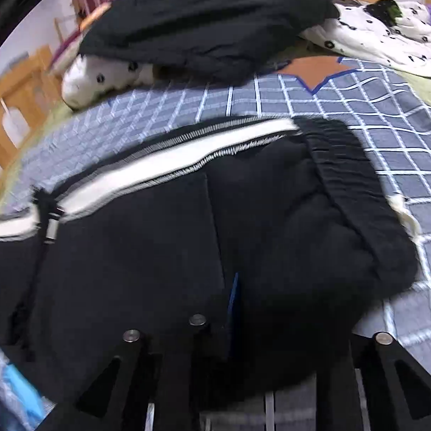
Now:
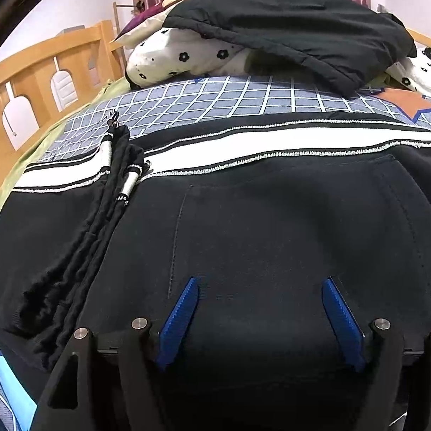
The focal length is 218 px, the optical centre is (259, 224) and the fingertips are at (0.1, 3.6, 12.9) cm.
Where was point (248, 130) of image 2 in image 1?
[106, 169]
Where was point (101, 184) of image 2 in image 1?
[36, 233]
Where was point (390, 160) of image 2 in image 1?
[201, 179]
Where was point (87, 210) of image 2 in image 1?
[32, 253]
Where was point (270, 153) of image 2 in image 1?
[115, 194]
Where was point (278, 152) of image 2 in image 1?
[120, 191]
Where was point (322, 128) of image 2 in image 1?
[157, 155]
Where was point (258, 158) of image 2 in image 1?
[109, 199]
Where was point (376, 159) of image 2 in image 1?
[190, 180]
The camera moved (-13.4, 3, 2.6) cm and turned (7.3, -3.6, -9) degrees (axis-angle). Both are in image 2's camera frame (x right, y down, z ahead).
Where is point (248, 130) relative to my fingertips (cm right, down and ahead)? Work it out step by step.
Same point in image 1: (106, 169)
Lens distortion: too large to triangulate
Depth by eye ≈ 18.3 cm
Right of the camera ≈ -1.0 cm
Down from the camera ≈ -8.4 cm
Offset = (right, down, depth) - fingertips = (-1.0, -8.4, 18.3) - (0.1, 3.6, 12.9) = (-1.1, -12.0, 5.4) cm
Would the fingertips close on that exact spot? no
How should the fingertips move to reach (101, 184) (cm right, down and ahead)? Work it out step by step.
Same point in image 1: (36, 233)
Lens distortion: too large to triangulate
Depth by eye ≈ 14.6 cm
Right of the camera ≈ -13.3 cm
Down from the camera ≈ -3.4 cm
Offset = (right, down, depth) - fingertips = (-13.3, -3.4, 14.6) - (0.1, 3.6, 12.9) = (-13.4, -7.0, 1.7) cm
Would the fingertips close on that exact spot? no
